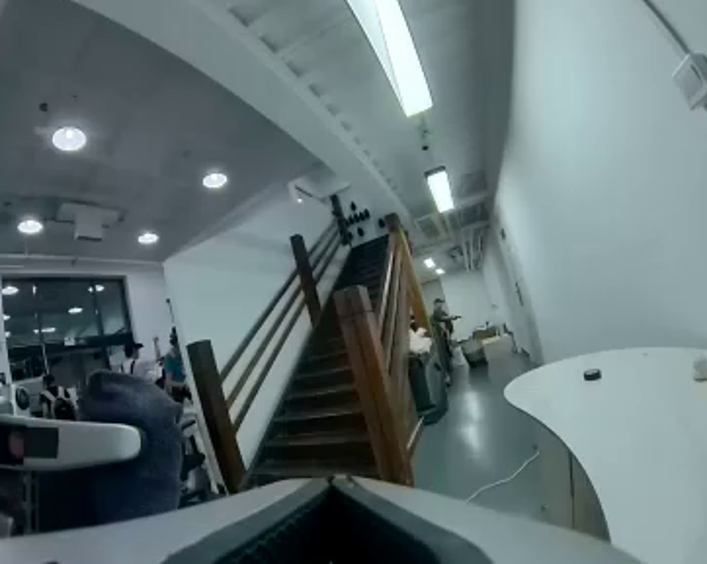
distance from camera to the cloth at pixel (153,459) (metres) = 0.15
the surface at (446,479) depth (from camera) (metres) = 1.55
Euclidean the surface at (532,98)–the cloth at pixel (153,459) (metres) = 1.97
